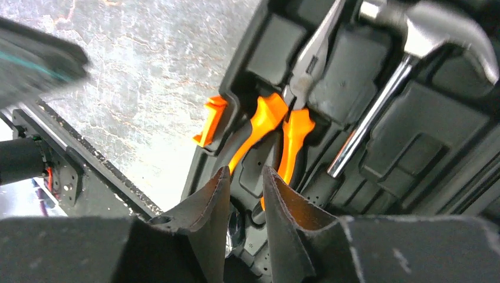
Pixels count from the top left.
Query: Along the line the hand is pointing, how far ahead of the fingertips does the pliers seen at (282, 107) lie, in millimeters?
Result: 36 millimeters
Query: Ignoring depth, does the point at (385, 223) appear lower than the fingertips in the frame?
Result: Yes
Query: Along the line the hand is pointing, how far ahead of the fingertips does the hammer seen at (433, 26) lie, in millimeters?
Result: 39 millimeters
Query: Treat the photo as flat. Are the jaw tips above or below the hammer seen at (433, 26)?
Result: Below
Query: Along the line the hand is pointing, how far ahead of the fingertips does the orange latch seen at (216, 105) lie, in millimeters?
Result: 49 millimeters
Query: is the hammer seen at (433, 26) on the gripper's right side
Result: Yes
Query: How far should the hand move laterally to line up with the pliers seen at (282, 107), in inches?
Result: Right by 0.9 inches
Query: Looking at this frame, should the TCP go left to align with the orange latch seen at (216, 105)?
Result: Yes
